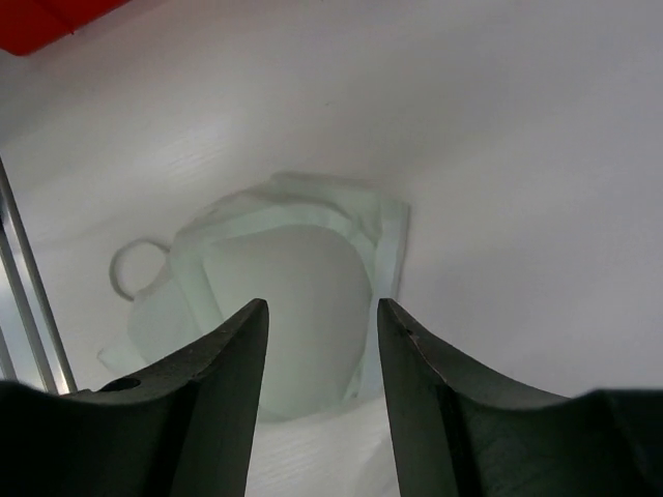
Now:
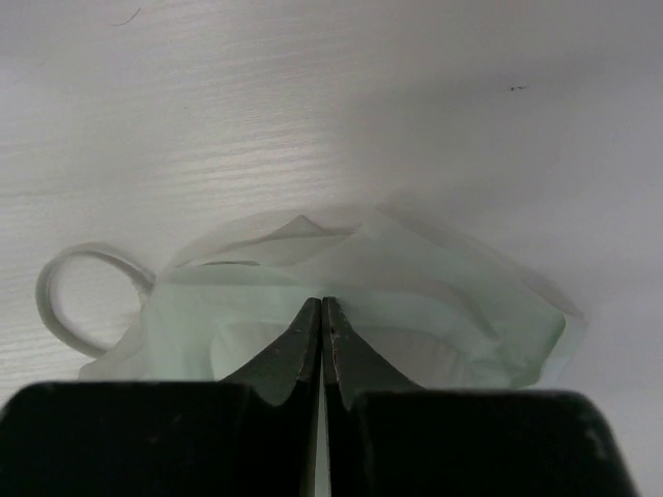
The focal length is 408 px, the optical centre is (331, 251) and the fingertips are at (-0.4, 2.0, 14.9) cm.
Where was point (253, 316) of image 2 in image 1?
[222, 236]
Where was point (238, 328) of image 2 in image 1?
[215, 244]
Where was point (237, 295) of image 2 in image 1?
[213, 231]
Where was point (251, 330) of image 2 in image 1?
[222, 243]
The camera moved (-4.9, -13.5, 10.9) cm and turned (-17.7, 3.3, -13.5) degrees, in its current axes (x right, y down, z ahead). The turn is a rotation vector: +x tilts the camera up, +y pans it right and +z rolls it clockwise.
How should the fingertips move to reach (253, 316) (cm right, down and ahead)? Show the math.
In image 1: (222, 236)
Lens distortion: small
With the camera's turn undone = (222, 236) rotated by (17.7, -3.3, 13.5) degrees = (210, 72)
Shift in y = 72 - 316 = -244 px
Pixels from centre = 72 - 251 = -179 px
Depth = (focal length × move down - pixels from centre × move ahead) / shift = (408 × (-13.5) - (-179) × 10.9) / (-244) = (-5508 - (-1951.1)) / (-244) = -3556.9 / (-244) = 14.6 cm
Right of the camera = (x - centre x) × depth / focal length = (253 - 331) × 14.6 / 408 = -2.8 cm
Down from the camera = (y - centre y) × depth / focal length = (316 - 251) × 14.6 / 408 = 2.3 cm
From the fingertips = (right, down, depth) - fingertips = (-2.8, 2.3, 14.6) - (-0.4, 2.0, 14.9) = (-2.4, 0.3, -0.3) cm
Would the fingertips close on that exact spot? maybe
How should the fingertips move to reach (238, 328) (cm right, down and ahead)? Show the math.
In image 1: (215, 244)
Lens distortion: small
With the camera's turn undone = (215, 244) rotated by (17.7, -3.3, 13.5) degrees = (201, 80)
Shift in y = 80 - 328 = -248 px
Pixels from centre = 80 - 251 = -171 px
Depth = (focal length × move down - pixels from centre × move ahead) / shift = (408 × (-13.5) - (-171) × 10.9) / (-248) = (-5508 - (-1863.9)) / (-248) = -3644.1 / (-248) = 14.7 cm
Right of the camera = (x - centre x) × depth / focal length = (238 - 331) × 14.7 / 408 = -3.4 cm
Down from the camera = (y - centre y) × depth / focal length = (328 - 251) × 14.7 / 408 = 2.8 cm
From the fingertips = (right, down, depth) - fingertips = (-3.4, 2.8, 14.7) - (-0.4, 2.0, 14.9) = (-3.0, 0.8, -0.2) cm
Would the fingertips close on that exact spot? maybe
